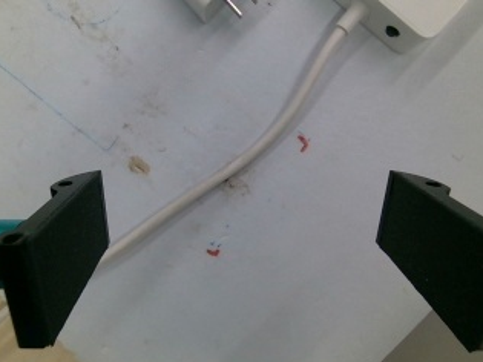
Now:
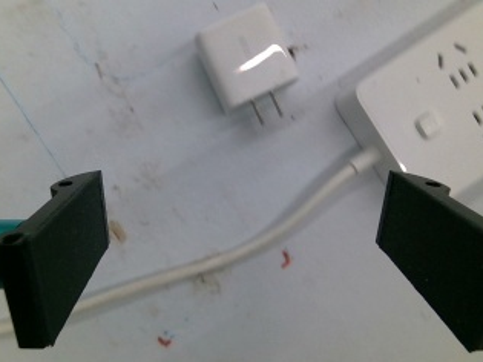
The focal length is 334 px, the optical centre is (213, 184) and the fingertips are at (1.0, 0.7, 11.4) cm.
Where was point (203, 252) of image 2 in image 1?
[223, 159]
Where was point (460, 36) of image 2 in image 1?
out of view
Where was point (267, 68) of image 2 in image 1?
out of view
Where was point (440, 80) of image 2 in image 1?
out of view
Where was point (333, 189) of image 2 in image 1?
[326, 58]
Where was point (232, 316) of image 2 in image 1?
[268, 211]
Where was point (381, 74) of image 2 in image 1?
out of view
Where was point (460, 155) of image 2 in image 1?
out of view
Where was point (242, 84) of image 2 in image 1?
out of view
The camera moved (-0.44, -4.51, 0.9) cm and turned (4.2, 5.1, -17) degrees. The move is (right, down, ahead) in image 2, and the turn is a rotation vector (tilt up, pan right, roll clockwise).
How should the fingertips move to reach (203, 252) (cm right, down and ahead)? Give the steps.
In image 1: (223, 159)
Lens distortion: small
Without the rotation = (223, 159) rotated by (-4.2, -5.1, 17) degrees = (197, 183)
Parallax in y = 183 - 252 = -69 px
Pixels from centre = 183 - 184 = -1 px
Depth = (focal length × move down - pixels from centre × move ahead) / parallax = (334 × (-4.51) - (-1) × 0.9) / (-69) = (-1506.34 - (-0.9)) / (-69) = -1505.44 / (-69) = 21.8 cm
Right of the camera = (x - centre x) × depth / focal length = (203 - 213) × 21.8 / 334 = -0.7 cm
Down from the camera = (y - centre y) × depth / focal length = (252 - 184) × 21.8 / 334 = 4.4 cm
From the fingertips = (right, down, depth) - fingertips = (-0.7, 4.4, 21.8) - (1.0, 0.7, 11.4) = (-1.7, 3.7, 10.4) cm
Would the fingertips close on that exact spot? no
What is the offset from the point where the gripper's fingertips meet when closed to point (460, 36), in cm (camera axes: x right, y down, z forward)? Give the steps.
In image 1: out of view, so can't triangulate
Estimated depth ≈ 19.0 cm
Right of the camera ≈ 14.2 cm
Down from the camera ≈ -8.5 cm
From the fingertips = (right, down, depth) - fingertips = (14.2, -8.5, 19.0) - (1.0, 0.7, 11.4) = (13.2, -9.2, 7.6) cm
Would the fingertips close on that exact spot? no
